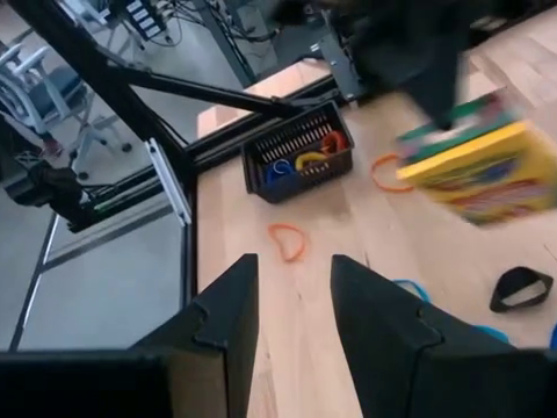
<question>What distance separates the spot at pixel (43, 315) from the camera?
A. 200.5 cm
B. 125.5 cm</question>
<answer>A</answer>
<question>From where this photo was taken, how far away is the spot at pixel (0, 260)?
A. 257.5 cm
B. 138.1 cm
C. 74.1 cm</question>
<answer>A</answer>
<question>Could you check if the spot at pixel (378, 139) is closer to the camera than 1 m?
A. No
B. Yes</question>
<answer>B</answer>
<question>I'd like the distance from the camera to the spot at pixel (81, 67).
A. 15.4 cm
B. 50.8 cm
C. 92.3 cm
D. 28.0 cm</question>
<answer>B</answer>
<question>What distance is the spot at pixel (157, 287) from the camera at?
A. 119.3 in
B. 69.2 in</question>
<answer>B</answer>
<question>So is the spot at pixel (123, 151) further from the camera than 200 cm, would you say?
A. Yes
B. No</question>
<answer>A</answer>
